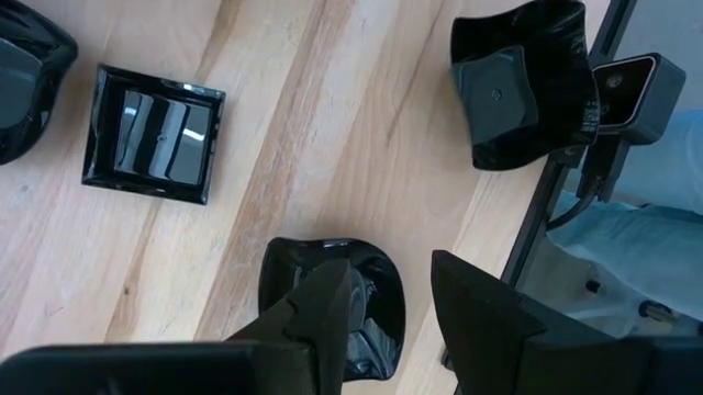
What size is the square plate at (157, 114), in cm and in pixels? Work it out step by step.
Physical span ≈ 6.2 cm
Opposite edges: (143, 193), (162, 79)
Span in pixels = √((162 − 143)² + (193 − 79)²) = 116 px
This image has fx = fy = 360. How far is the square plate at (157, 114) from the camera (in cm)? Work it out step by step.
Distance from the camera = focal length × physical span / span in pixels = 360 × 6.2 / 116 = 19.2 cm
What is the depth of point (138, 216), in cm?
20.1
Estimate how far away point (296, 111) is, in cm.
21.1
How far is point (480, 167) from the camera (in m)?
0.210
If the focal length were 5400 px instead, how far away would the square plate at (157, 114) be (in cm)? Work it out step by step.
Distance from the camera = focal length × physical span / span in pixels = 5400 × 6.2 / 116 = 288.6 cm
